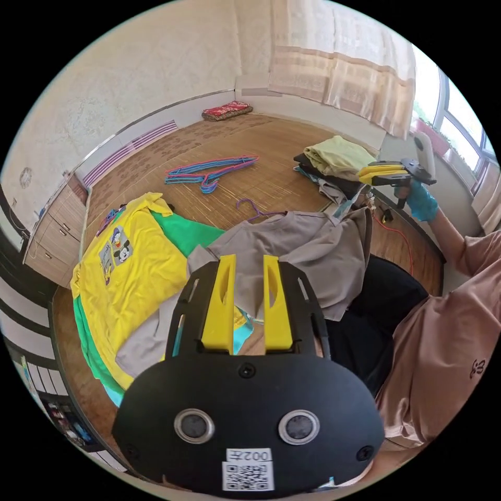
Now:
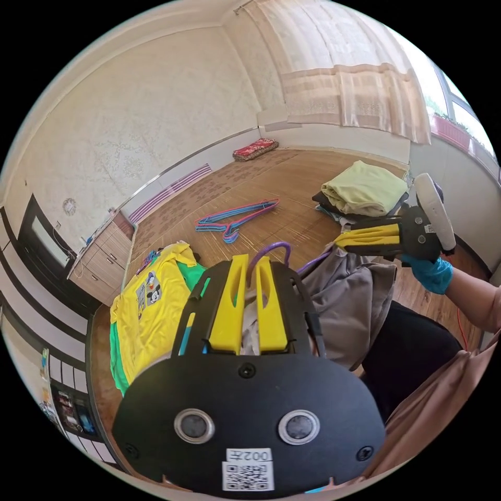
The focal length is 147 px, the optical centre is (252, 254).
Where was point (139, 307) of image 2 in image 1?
[105, 270]
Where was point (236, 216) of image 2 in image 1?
[213, 168]
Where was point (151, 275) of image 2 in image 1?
[117, 231]
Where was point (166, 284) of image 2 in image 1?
[138, 237]
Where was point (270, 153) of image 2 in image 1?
[243, 116]
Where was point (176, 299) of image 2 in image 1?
[153, 251]
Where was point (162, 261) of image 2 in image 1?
[131, 212]
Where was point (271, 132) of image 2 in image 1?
[247, 97]
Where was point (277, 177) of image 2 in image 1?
[252, 138]
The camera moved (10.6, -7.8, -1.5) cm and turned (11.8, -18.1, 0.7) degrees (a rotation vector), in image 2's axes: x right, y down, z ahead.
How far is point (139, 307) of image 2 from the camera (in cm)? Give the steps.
In image 1: (105, 270)
Lens distortion: too large to triangulate
Depth by eye ≈ 51.3 cm
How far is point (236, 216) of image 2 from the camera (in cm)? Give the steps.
In image 1: (213, 168)
Lens distortion: too large to triangulate
Depth by eye ≈ 78.6 cm
